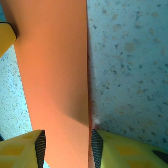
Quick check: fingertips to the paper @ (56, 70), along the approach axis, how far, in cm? Approx. 2.9 centimeters.
